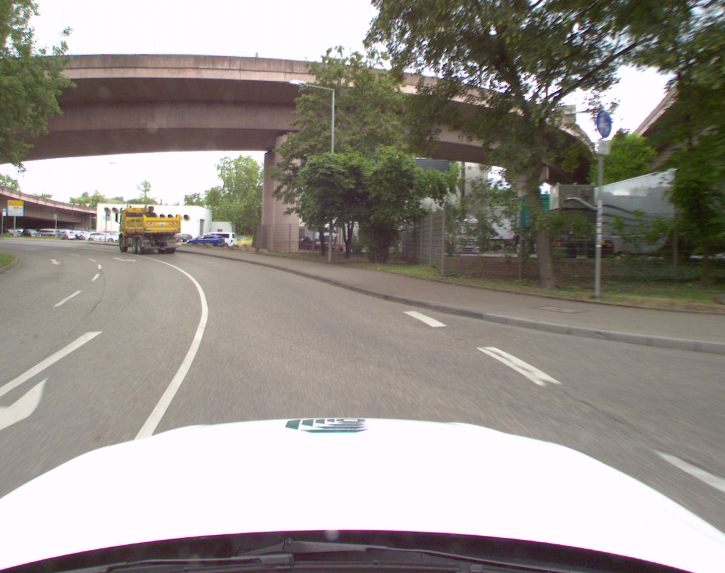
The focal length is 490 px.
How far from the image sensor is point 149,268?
2191 centimetres

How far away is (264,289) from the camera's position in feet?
44.5

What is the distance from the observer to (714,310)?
9394 millimetres

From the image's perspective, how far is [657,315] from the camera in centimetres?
876

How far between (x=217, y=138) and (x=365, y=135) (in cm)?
1747

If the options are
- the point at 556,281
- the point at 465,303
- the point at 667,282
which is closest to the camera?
the point at 465,303

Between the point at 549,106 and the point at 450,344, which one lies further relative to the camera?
the point at 549,106

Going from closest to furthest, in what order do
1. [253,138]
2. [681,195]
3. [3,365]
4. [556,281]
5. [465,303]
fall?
[3,365] < [465,303] < [556,281] < [681,195] < [253,138]

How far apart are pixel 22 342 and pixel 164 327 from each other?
210 cm

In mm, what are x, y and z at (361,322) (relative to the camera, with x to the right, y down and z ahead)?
(-65, 582, 8490)

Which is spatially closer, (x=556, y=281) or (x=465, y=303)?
(x=465, y=303)

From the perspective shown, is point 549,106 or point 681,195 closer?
point 549,106

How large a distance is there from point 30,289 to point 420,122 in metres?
12.9

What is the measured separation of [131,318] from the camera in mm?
9082

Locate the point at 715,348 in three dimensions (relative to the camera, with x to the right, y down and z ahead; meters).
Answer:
(4.36, 0.73, 6.66)

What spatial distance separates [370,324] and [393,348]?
1.68 meters

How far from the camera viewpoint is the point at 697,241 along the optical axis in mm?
15588

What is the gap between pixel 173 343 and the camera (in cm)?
690

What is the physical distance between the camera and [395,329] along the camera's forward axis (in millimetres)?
7930

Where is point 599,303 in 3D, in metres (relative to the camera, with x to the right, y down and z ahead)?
(4.62, 0.28, 10.23)

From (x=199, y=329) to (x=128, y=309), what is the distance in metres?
3.18

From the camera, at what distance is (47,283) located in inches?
603

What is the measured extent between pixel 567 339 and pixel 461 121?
41.6 feet
